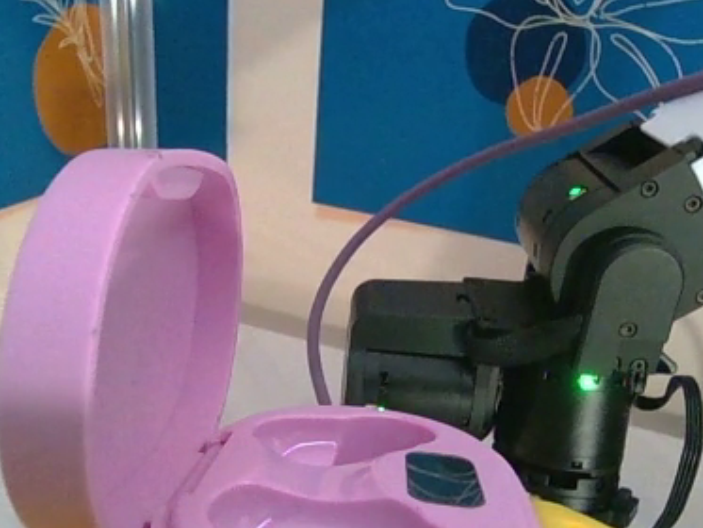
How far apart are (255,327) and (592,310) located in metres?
0.64

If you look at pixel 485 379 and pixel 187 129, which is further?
pixel 187 129

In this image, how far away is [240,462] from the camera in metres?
0.08

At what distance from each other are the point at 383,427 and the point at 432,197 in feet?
2.22

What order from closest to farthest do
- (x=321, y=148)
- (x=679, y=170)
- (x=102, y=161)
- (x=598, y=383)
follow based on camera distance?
1. (x=102, y=161)
2. (x=679, y=170)
3. (x=598, y=383)
4. (x=321, y=148)

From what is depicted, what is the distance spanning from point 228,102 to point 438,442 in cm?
77.0

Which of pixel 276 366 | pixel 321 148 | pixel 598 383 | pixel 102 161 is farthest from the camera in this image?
pixel 321 148

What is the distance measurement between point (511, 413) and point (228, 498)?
0.854 ft

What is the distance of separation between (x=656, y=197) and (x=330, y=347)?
1.883 ft

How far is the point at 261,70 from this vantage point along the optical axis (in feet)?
2.60

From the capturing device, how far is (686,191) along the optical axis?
0.26 metres

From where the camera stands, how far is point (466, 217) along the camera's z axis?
750 millimetres

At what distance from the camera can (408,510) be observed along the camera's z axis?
0.07 meters

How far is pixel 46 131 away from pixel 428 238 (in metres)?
0.41

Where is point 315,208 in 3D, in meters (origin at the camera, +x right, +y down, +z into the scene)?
(-0.040, -0.061, 0.817)

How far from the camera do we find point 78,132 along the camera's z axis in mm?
810

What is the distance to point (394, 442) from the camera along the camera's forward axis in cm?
9.0

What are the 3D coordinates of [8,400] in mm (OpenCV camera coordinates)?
(-26, 10, 56)

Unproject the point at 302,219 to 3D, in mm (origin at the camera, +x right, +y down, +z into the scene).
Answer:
(-55, -49, 828)

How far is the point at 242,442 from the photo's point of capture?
83 millimetres

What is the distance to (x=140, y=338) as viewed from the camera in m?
0.08

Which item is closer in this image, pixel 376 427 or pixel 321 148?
pixel 376 427

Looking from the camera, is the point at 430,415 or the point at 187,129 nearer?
the point at 430,415
